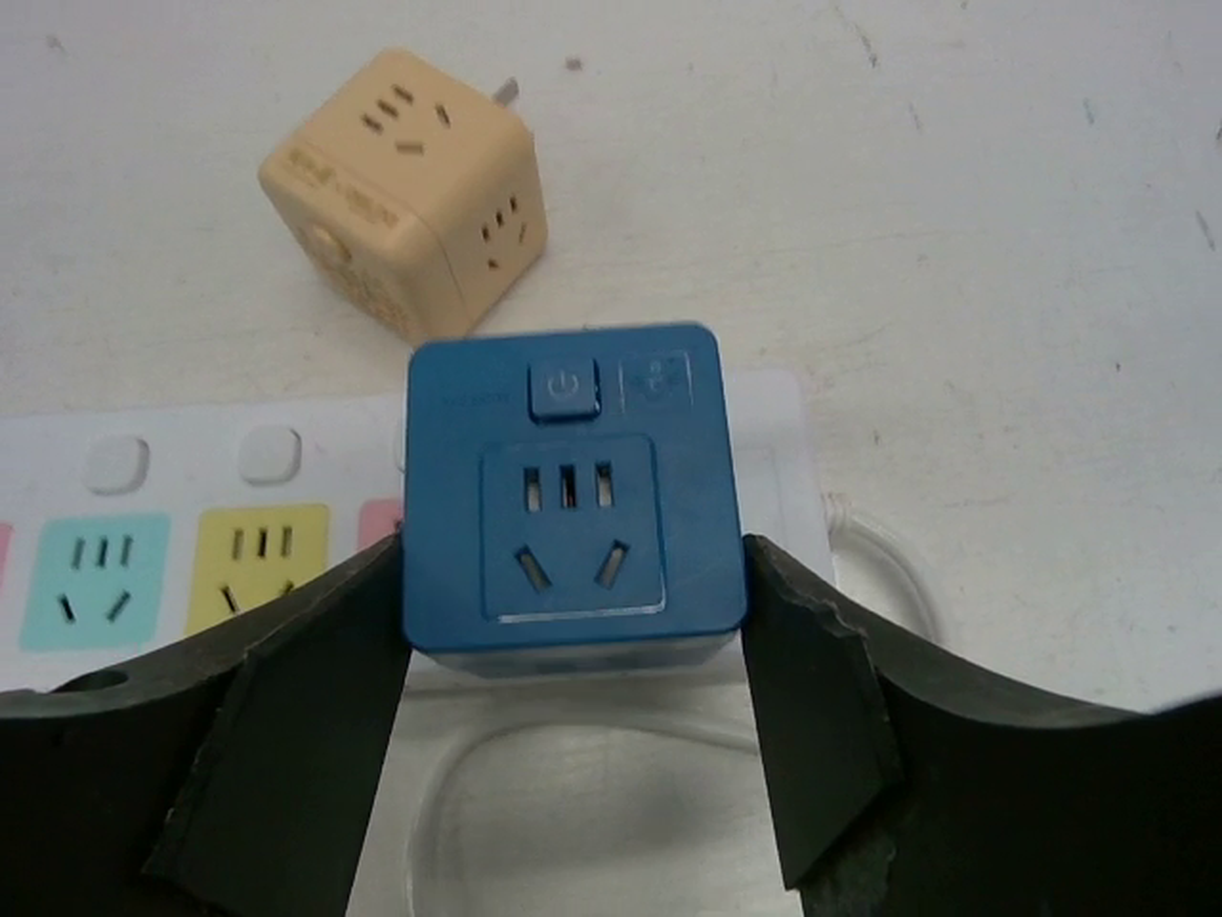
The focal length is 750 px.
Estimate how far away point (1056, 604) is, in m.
0.210
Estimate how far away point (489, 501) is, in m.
0.129
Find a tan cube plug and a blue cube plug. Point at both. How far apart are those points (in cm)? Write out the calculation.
Tan cube plug: at (405, 190), depth ≈ 19.4 cm
Blue cube plug: at (575, 539), depth ≈ 12.7 cm
Offset in the image plane ≈ 9.7 cm
Depth offset = 19.4 − 12.7 = 6.7 cm
Total distance = √(offset in the image plane² + depth offset²) = √(9.7² + 6.7²) = 11.8 cm
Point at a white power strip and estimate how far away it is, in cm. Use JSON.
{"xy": [111, 497], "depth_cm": 19.5}
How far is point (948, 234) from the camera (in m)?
0.254
